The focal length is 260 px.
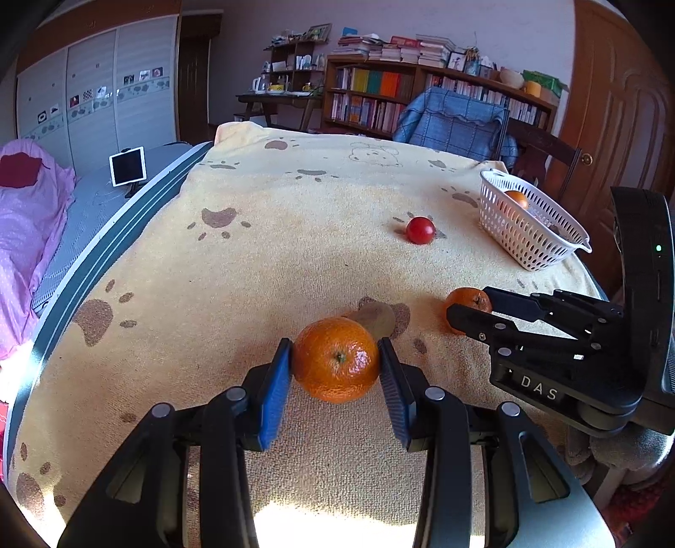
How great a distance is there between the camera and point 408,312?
0.652 ft

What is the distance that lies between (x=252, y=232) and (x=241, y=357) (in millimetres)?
136

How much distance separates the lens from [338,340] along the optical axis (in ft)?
0.345

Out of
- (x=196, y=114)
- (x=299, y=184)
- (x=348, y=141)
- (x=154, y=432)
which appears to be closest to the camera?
(x=154, y=432)

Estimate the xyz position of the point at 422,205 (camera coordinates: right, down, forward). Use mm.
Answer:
(118, -99, 330)

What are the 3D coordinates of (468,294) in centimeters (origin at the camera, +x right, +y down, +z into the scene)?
(10.1, 1.2, 17.8)

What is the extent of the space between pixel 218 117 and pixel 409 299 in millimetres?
5129

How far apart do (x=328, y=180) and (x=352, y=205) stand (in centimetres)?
6.2

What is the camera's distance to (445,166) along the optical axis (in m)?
0.484

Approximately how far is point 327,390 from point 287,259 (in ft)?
0.476

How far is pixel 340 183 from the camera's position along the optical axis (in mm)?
330

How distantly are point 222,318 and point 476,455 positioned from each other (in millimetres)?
195

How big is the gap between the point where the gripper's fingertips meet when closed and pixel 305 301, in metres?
0.070

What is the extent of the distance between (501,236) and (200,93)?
18.683 ft

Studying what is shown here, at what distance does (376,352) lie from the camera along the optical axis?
11.1 cm

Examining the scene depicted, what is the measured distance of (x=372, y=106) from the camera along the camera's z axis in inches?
60.66

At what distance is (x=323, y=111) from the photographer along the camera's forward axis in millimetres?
1782

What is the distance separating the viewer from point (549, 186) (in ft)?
3.369

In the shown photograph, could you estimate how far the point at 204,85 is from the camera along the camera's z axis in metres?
3.624

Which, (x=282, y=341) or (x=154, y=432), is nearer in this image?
(x=154, y=432)

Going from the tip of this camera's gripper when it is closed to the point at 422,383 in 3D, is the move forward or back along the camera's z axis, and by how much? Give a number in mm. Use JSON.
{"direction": "back", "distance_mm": 47}

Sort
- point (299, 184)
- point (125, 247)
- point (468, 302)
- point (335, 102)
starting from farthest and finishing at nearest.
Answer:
point (335, 102)
point (299, 184)
point (125, 247)
point (468, 302)

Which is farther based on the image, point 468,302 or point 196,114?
point 196,114

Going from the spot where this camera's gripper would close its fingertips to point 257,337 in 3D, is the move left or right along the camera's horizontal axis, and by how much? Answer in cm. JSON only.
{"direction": "left", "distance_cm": 5.2}

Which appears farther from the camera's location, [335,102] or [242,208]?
[335,102]

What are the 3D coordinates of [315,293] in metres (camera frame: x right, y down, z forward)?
(-0.015, 0.012, 0.201)

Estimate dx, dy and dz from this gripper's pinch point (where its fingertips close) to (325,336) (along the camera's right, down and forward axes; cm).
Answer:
(-0.4, -1.0, -2.4)
